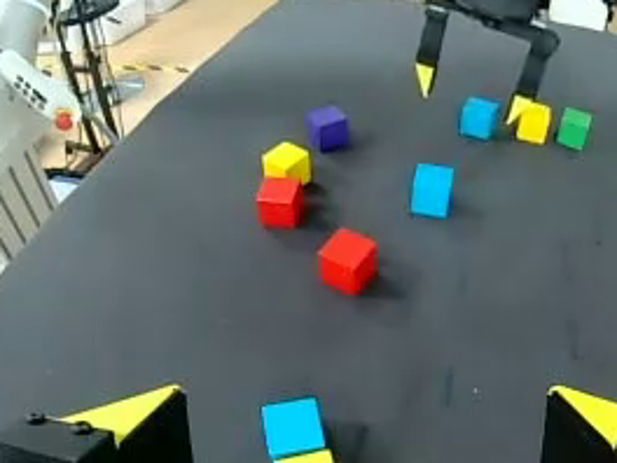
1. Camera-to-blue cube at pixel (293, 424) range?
0.244 m
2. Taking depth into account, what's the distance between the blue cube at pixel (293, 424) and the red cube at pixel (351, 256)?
0.127 m
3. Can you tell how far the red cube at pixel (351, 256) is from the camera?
0.336 m
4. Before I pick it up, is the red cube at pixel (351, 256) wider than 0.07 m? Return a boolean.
False
